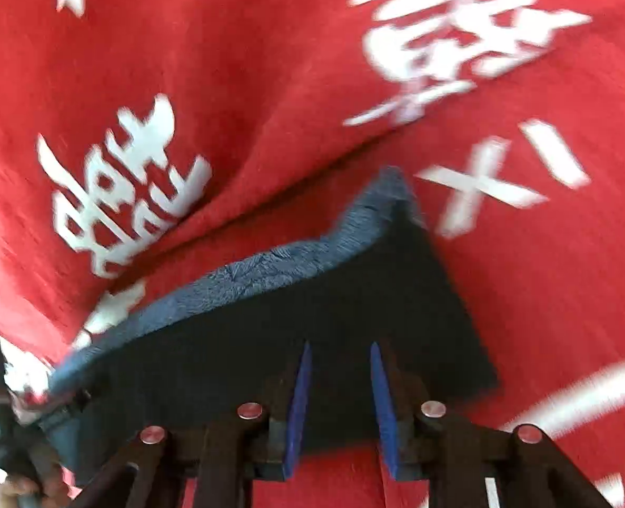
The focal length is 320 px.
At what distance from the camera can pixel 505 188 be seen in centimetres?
18.1

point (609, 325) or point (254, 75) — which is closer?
point (609, 325)

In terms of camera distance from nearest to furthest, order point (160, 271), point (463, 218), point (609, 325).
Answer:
1. point (609, 325)
2. point (463, 218)
3. point (160, 271)

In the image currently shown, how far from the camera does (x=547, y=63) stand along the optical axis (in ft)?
0.592

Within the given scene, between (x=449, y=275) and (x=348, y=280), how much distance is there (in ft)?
0.222

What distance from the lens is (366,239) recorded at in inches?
8.79

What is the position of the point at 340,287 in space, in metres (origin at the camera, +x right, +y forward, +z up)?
(0.019, 0.219, -0.023)

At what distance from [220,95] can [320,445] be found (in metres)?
0.252

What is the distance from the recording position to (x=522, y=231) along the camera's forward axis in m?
0.168

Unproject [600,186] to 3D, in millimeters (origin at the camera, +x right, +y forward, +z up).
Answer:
(184, 144, 47)

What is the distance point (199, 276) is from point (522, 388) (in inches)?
10.80

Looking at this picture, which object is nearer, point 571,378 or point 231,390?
point 571,378

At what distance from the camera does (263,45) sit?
187mm

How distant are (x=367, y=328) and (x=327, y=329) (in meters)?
0.028

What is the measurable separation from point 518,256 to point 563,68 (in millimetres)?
174

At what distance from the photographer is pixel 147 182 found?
0.809ft

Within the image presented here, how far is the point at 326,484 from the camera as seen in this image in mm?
179

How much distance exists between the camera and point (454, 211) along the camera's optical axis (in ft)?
0.640

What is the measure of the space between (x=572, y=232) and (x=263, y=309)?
0.222 meters

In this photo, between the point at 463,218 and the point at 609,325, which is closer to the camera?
the point at 609,325

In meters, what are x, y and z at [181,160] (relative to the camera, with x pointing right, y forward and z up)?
(-0.106, 0.239, 0.075)

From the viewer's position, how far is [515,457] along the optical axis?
0.055 meters

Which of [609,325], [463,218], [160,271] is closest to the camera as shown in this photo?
[609,325]
